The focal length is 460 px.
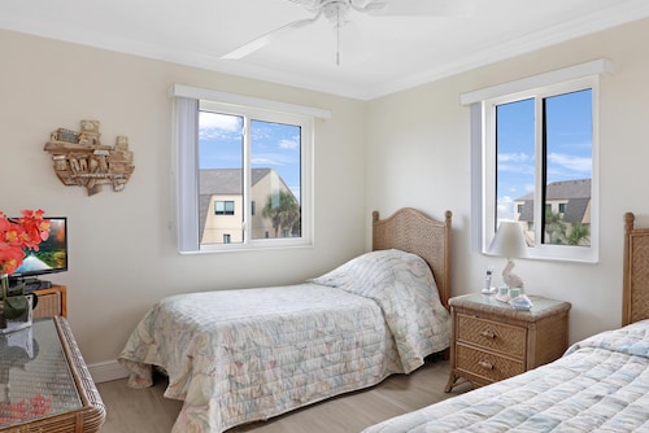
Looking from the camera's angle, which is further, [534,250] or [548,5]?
[534,250]

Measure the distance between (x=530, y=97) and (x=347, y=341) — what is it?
215 centimetres

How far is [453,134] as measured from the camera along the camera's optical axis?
3.65 m

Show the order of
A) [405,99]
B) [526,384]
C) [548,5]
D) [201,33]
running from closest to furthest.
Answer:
1. [526,384]
2. [548,5]
3. [201,33]
4. [405,99]

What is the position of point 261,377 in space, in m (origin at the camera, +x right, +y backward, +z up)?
(-0.36, -2.72, -0.93)

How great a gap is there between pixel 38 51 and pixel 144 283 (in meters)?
1.72

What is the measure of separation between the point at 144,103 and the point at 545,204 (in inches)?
118

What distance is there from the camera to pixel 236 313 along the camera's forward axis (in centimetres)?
292

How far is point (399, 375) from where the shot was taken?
3.40 meters

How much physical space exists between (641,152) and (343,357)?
2207mm

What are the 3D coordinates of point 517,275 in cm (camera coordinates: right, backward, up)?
(132, -306, -40)

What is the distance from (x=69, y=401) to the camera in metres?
1.13

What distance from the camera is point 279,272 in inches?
162

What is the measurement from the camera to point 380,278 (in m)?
3.51

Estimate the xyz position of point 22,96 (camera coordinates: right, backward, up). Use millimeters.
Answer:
(-1938, -3030, 778)

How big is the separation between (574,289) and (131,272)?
305 centimetres

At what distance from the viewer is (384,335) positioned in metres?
3.25

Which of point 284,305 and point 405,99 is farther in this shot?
point 405,99

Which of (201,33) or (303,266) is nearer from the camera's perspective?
(201,33)

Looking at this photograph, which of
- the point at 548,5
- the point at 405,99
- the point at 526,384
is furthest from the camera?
the point at 405,99

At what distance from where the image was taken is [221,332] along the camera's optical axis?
2639 millimetres

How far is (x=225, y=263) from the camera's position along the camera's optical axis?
12.5ft

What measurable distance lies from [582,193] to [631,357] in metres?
1.23
